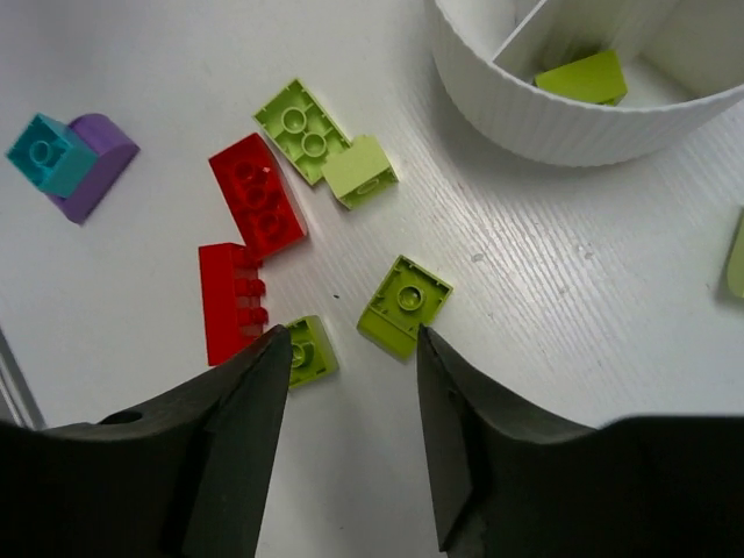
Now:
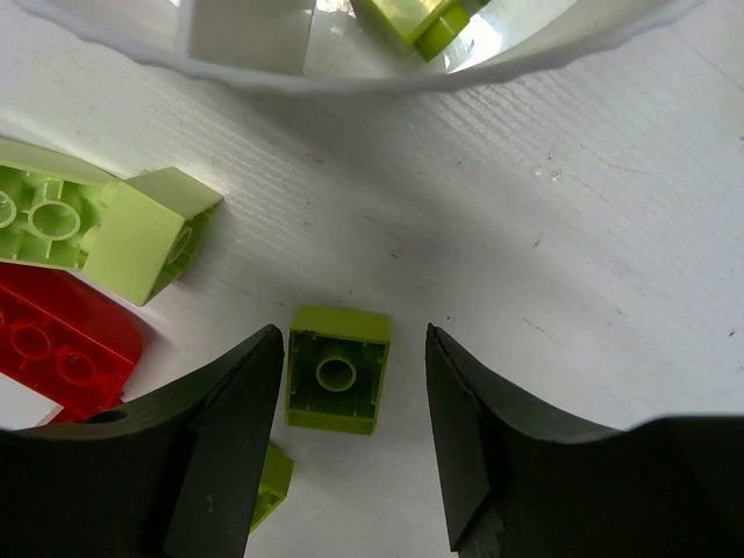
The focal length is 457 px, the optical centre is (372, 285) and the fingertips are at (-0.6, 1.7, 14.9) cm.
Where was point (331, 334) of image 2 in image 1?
[422, 267]
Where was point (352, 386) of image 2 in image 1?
[416, 309]
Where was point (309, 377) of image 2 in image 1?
[393, 292]
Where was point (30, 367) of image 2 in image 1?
[244, 212]
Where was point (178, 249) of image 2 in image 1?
[365, 188]
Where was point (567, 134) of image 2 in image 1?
[604, 235]
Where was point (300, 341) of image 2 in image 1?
[401, 265]
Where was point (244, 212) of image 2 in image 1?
[404, 195]
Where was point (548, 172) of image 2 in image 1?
[585, 252]
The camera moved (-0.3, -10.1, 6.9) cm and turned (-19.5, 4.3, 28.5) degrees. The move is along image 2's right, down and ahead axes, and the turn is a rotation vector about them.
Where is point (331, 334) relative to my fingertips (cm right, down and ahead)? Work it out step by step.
Match in image 1: (422, 267)
Lens distortion: small
Corrected for the turn = (422, 267) rotated by (19.5, -4.3, -28.5) degrees = (335, 94)
Parallax in y = 94 - 334 = -240 px
Pixels from centre = 94 - 285 = -191 px
Depth = (focal length * move down - pixels from centre * move ahead) / parallax = (457 * (-10.1) - (-191) * 6.9) / (-240) = (-4615.7 - (-1317.9)) / (-240) = -3297.8 / (-240) = 13.7 cm
Right of the camera = (x - centre x) * depth / focal length = (331 - 372) * 13.7 / 457 = -1.2 cm
Down from the camera = (y - centre y) * depth / focal length = (334 - 285) * 13.7 / 457 = 1.5 cm
From the fingertips = (right, down, depth) - fingertips = (-1.2, 1.5, 13.7) - (-0.6, 1.7, 14.9) = (-0.6, -0.2, -1.2) cm
Between the fingers? yes
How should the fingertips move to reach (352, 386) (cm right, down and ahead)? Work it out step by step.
Match in image 1: (416, 309)
Lens distortion: small
Corrected for the turn = (416, 309) rotated by (19.5, -4.3, -28.5) degrees = (351, 140)
Parallax in y = 140 - 386 = -246 px
Pixels from centre = 140 - 285 = -145 px
Depth = (focal length * move down - pixels from centre * move ahead) / parallax = (457 * (-10.1) - (-145) * 6.9) / (-246) = (-4615.7 - (-1000.5)) / (-246) = -3615.2 / (-246) = 14.7 cm
Right of the camera = (x - centre x) * depth / focal length = (352 - 372) * 14.7 / 457 = -0.6 cm
Down from the camera = (y - centre y) * depth / focal length = (386 - 285) * 14.7 / 457 = 3.2 cm
From the fingertips = (right, down, depth) - fingertips = (-0.6, 3.2, 14.7) - (-0.6, 1.7, 14.9) = (0.0, 1.5, -0.2) cm
Between the fingers? yes
